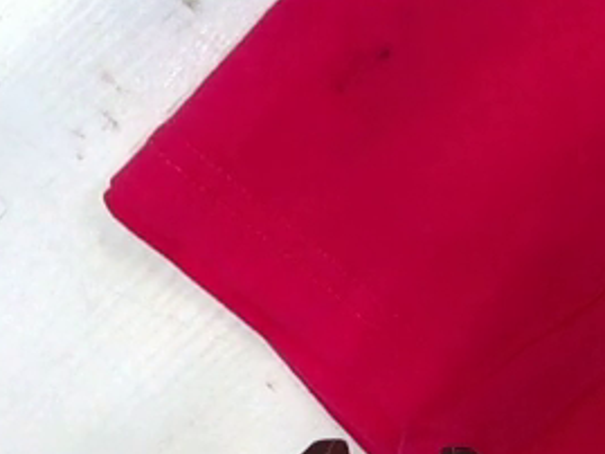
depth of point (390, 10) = 0.218m.
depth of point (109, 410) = 0.255m.
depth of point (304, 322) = 0.234m.
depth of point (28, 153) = 0.251m.
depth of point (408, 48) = 0.218m.
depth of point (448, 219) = 0.221m.
